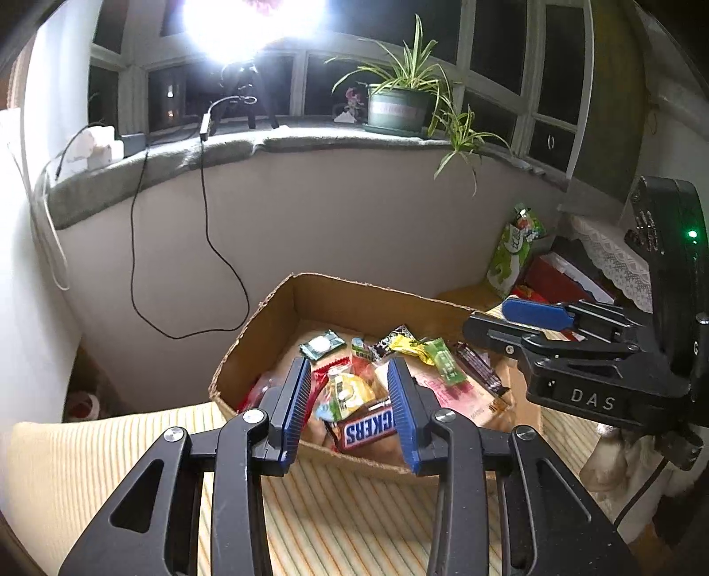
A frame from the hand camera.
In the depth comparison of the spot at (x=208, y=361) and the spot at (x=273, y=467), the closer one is the spot at (x=273, y=467).
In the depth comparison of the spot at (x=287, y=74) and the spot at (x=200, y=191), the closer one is the spot at (x=200, y=191).
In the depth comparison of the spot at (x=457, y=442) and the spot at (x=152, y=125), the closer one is the spot at (x=457, y=442).
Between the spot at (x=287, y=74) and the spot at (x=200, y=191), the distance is 88 cm.
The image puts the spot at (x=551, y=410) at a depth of 23 cm.
